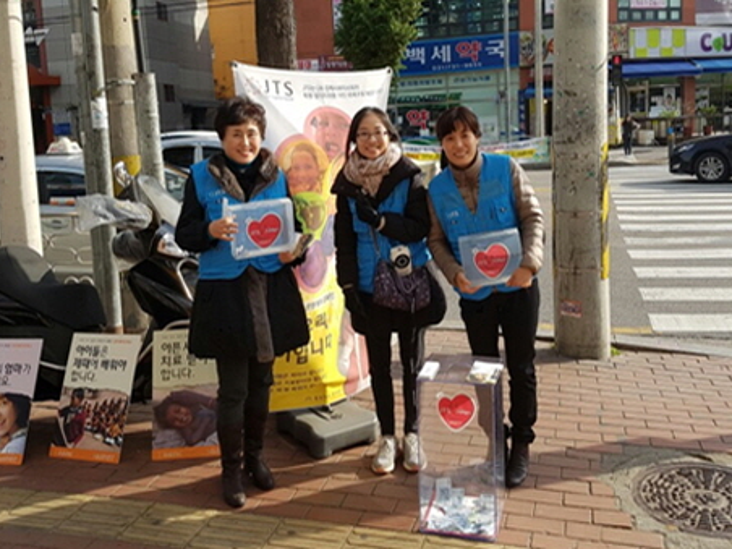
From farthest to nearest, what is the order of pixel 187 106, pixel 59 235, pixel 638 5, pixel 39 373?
pixel 187 106
pixel 638 5
pixel 59 235
pixel 39 373

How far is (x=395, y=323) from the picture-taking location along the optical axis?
403 centimetres

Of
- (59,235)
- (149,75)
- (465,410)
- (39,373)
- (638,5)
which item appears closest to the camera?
(465,410)

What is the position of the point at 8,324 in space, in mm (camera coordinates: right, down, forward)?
(-2055, 289, 4540)

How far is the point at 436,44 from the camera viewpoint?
35231mm

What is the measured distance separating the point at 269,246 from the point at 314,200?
82cm

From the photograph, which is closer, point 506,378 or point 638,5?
point 506,378

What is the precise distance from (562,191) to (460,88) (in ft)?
102

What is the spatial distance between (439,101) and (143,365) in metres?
32.8

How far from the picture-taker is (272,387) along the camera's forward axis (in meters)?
4.51

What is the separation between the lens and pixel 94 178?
568cm

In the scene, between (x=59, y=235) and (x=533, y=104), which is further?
(x=533, y=104)

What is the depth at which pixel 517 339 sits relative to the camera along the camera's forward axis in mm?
3857

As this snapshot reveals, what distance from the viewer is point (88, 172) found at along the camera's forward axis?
18.7ft

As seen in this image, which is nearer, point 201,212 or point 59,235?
point 201,212

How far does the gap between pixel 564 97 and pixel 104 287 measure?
11.9 feet

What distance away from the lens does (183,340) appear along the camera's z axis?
435cm

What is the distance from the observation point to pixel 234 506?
375 cm

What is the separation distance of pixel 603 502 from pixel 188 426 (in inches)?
86.7

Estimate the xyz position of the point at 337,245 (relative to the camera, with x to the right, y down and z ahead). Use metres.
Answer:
(-0.14, -0.15, 3.99)

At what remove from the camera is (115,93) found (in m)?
5.82

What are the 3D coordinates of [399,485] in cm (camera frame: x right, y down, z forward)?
(17, 105, 394)

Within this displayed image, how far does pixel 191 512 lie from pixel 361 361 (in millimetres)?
1539
